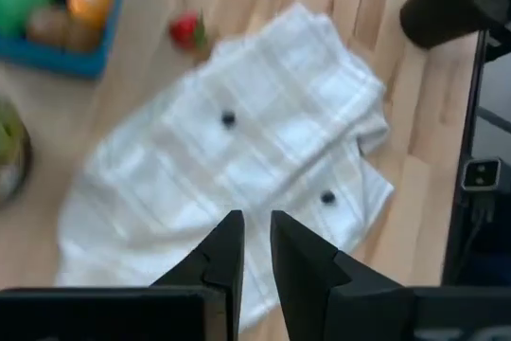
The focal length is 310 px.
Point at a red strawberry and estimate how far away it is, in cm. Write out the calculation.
Pixel: (186, 27)
Opposite edges: (170, 35), (205, 28)
Span in the image = √((205 − 170)² + (35 − 28)²) = 36 px
True span ≈ 3.9 cm
Distance = focal length × true span / span in the image = 310 × 3.9 / 36 = 33.6 cm
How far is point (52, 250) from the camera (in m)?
0.28
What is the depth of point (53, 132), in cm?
29.0
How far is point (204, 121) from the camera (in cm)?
30.8
